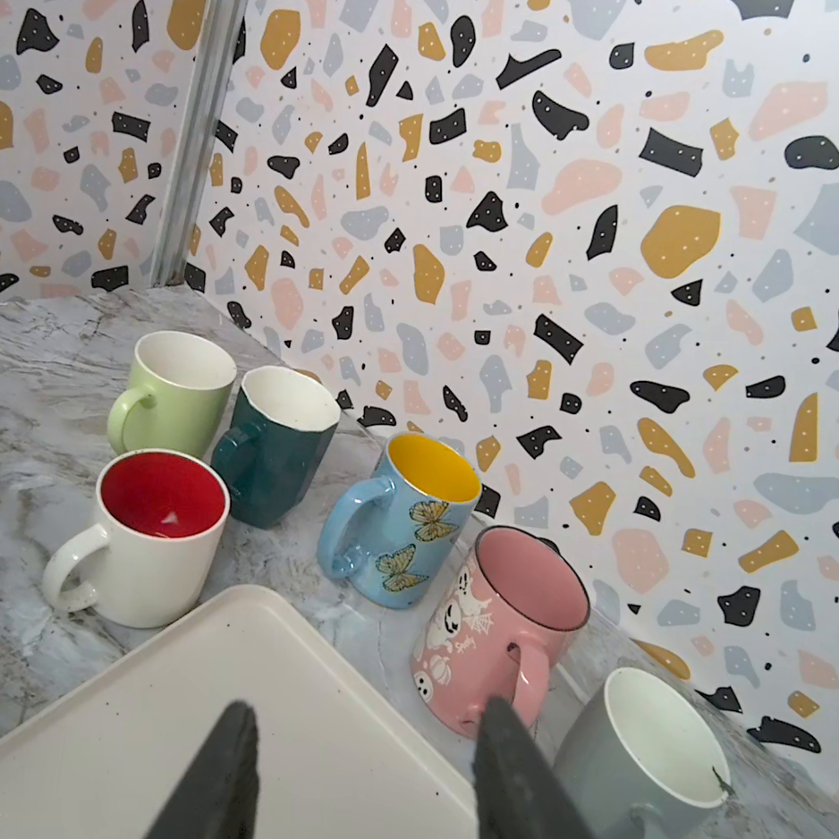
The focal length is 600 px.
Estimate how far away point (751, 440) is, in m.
0.541
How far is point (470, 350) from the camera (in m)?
0.670
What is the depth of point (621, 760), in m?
0.345
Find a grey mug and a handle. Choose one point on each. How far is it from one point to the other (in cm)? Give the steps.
Grey mug: pixel (616, 742), depth ~ 34.9 cm
Handle: pixel (377, 486), depth ~ 45.5 cm
Offset in the image plane ~ 18.3 cm
Depth offset = 45.5 - 34.9 = 10.6 cm
Total distance = sqrt(offset in the image plane**2 + depth offset**2) = sqrt(18.3**2 + 10.6**2) = 21.1 cm
